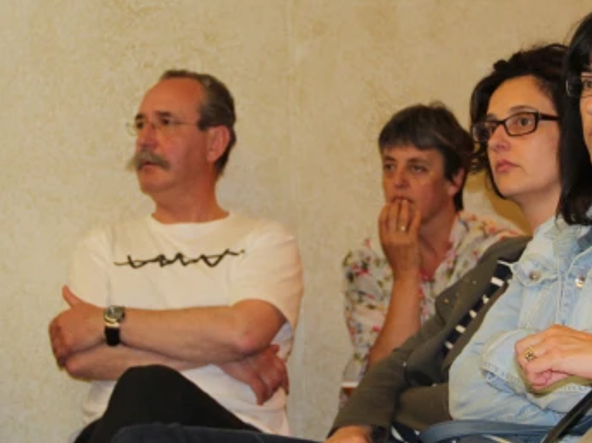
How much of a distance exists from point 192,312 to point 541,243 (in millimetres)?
1260

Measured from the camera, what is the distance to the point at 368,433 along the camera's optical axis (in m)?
2.83

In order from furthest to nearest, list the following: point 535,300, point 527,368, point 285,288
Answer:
1. point 285,288
2. point 535,300
3. point 527,368

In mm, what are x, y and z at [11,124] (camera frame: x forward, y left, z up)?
(4010, 818, 277)

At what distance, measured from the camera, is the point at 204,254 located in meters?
3.83

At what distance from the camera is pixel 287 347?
3899 millimetres

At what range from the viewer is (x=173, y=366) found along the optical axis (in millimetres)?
3675

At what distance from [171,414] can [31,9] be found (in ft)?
4.84

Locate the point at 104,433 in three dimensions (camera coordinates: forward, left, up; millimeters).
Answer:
(3055, 421, -467)

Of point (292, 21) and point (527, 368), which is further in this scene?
point (292, 21)

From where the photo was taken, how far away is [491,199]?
4.50 m

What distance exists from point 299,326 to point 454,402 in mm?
1684

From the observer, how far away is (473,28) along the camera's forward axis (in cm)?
444

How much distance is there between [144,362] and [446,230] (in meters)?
0.90

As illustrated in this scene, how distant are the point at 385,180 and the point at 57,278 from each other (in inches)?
39.3

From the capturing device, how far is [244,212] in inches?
166

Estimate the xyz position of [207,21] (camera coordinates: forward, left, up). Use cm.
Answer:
(419, 26, 60)

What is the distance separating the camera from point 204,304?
3.77m

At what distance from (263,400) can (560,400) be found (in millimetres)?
1425

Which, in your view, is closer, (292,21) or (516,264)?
(516,264)

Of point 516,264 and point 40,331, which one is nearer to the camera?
point 516,264

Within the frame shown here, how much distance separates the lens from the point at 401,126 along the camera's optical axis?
3869mm

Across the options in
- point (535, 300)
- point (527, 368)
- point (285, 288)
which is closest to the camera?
point (527, 368)
